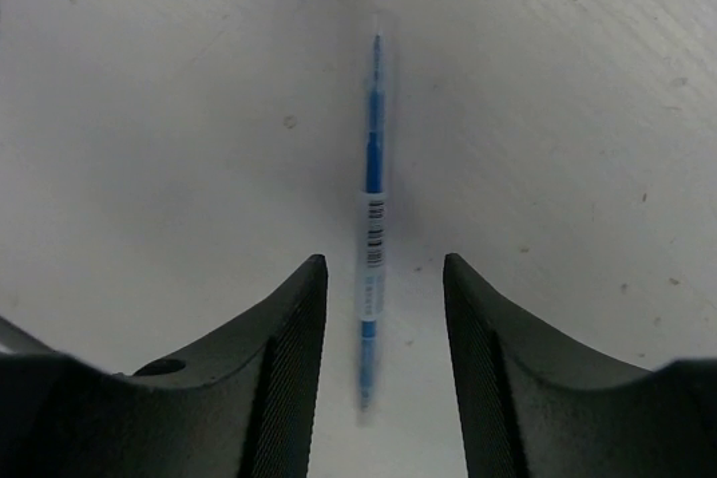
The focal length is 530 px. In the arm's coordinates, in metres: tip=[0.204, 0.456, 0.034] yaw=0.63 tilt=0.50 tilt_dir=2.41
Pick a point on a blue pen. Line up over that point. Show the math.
Blue pen: at (372, 253)
Going straight down, the gripper lands at: (395, 214)
Gap right in the image ≈ -0.008 m
Gap up in the image ≈ -0.014 m
Image right, in the arm's axes = (cos(yaw), sin(yaw)) = (cos(0.63), sin(0.63)) = (0.808, 0.589)
Image up, in the arm's axes = (-sin(yaw), cos(yaw)) = (-0.589, 0.808)
Move = gap right × image right + gap up × image up = -0.008 × (0.808, 0.589) + (-0.014) × (-0.589, 0.808) = (0.002, -0.016) m
Goal = tip + move = (0.204, 0.456) + (0.002, -0.016) = (0.206, 0.440) m
Length of the move = √(0.002² + (-0.016)²) = 0.016 m
Lined up before the move (within 0.02 m)? 0.016 < 0.02, so yes
